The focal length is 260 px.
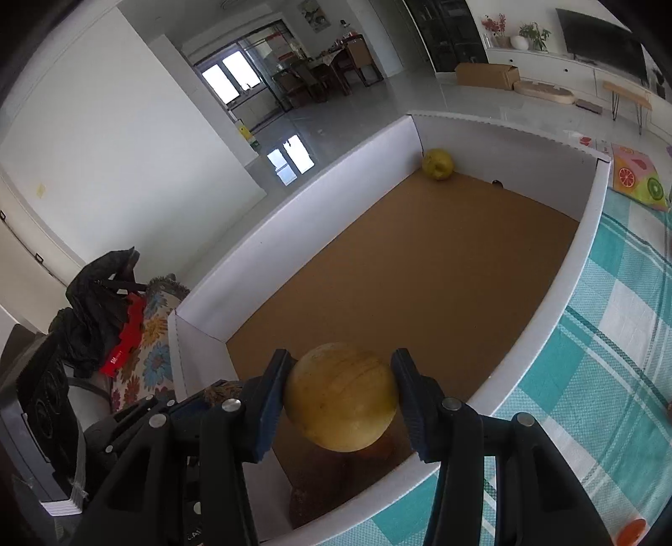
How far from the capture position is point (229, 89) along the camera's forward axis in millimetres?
3541

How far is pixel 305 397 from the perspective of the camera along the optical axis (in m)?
0.087

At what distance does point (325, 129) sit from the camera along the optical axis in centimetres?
239.1

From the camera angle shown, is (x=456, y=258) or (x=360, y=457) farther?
(x=456, y=258)

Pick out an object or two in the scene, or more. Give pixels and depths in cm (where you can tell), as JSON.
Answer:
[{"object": "teal checked tablecloth", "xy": [609, 357]}, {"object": "round yellow-brown fruit", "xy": [341, 406], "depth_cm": 8.3}, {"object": "orange", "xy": [632, 532]}]

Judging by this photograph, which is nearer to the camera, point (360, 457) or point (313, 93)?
point (360, 457)

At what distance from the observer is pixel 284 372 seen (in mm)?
99

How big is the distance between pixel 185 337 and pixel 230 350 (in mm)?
82

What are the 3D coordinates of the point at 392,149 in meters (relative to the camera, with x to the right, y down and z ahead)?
(0.080, -0.210, 0.344)

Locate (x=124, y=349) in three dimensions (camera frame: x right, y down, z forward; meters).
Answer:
(-0.748, 0.208, 0.647)

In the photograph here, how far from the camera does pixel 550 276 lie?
0.666ft

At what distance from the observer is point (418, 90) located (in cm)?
215.8

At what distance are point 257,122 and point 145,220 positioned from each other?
4.063 meters

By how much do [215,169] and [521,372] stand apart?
192.6cm

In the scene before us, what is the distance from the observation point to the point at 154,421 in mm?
58

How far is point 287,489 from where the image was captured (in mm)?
192

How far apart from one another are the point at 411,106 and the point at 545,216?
2391 millimetres

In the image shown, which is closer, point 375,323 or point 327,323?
point 375,323
